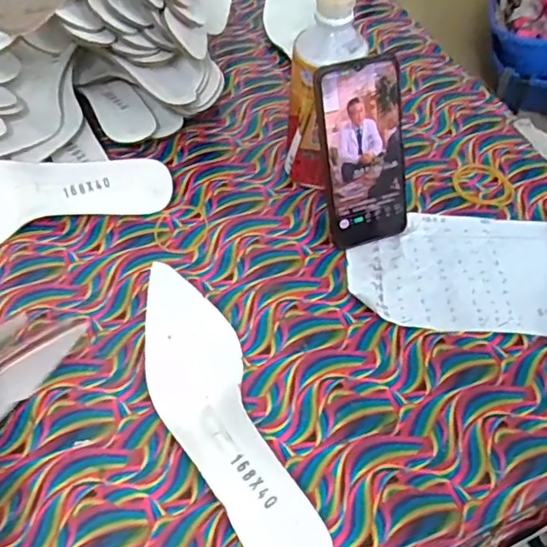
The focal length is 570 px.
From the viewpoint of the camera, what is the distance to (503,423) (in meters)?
0.448

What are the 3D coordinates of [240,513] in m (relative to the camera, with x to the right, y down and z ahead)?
(-0.022, 0.162, 0.387)

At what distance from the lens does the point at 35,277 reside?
518 mm

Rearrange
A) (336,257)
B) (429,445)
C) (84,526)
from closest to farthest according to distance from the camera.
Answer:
(84,526)
(429,445)
(336,257)

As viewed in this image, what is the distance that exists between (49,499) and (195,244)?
249mm

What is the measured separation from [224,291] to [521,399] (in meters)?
0.263

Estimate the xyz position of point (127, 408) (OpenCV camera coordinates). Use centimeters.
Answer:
(-11.4, 10.5, 44.6)

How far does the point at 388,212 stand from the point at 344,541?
0.949 feet

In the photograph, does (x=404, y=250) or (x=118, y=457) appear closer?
(x=118, y=457)

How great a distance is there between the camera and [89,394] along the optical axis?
0.451 m

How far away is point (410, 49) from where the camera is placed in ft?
2.485

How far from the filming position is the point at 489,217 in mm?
573

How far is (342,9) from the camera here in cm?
45.9

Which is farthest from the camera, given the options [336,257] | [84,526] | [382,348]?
[336,257]

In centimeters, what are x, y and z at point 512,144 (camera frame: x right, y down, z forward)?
(27.1, -14.6, 64.6)

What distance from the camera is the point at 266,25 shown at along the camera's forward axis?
0.746m

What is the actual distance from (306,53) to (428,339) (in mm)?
269

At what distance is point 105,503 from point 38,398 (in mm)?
102

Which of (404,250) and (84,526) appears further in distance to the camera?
(404,250)

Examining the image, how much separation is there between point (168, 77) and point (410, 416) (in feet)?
1.299

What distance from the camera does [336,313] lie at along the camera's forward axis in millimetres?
502

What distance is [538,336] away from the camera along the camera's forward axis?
499 mm

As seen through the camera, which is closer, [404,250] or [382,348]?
[382,348]
